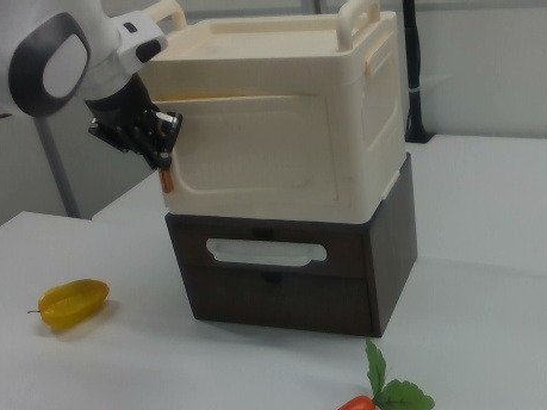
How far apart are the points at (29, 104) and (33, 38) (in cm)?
6.5
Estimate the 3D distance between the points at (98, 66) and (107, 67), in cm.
1.2
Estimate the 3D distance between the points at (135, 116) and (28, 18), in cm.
20.3
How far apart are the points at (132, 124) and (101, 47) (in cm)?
14.5
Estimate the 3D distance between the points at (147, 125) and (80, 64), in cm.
18.2
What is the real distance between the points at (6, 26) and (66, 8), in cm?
6.6
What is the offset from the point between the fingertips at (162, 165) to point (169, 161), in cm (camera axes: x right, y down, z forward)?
1.5, -0.2, -2.0
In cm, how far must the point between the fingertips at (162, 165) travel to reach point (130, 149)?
5.5
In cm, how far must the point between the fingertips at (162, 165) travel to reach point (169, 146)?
7.1
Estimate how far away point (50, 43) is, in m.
0.736
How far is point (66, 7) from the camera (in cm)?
75.9
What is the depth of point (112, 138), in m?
0.991
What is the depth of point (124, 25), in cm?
87.2
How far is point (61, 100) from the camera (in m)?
0.766
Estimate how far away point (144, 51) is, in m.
0.868
